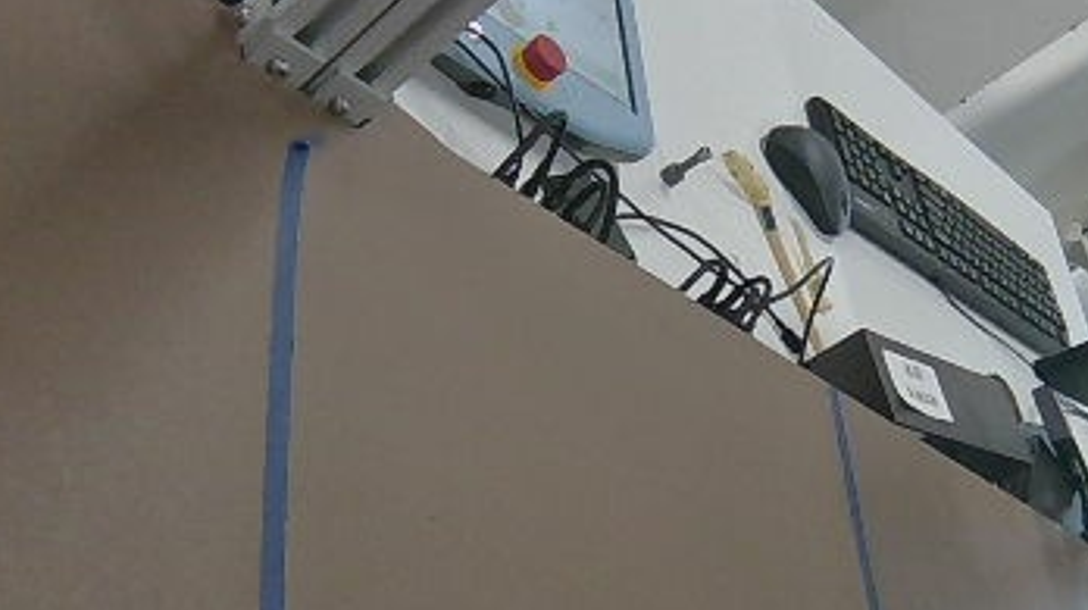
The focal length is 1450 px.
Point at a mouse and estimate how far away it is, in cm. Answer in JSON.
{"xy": [801, 157], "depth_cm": 124.6}
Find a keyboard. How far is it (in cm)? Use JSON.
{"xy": [914, 220], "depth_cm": 140.7}
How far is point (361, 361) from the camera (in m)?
0.590
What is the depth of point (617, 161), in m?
1.029
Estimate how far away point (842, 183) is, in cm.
128.0
